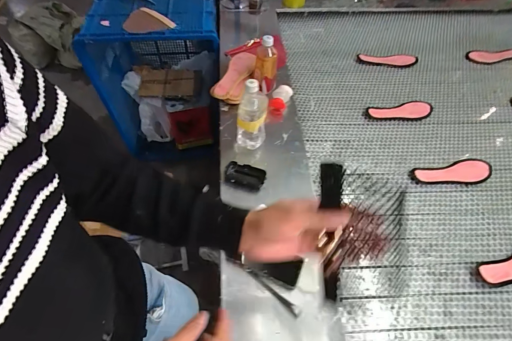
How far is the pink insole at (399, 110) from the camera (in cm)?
96.6
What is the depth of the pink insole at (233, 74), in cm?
94.0
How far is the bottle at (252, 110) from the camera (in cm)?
76.1
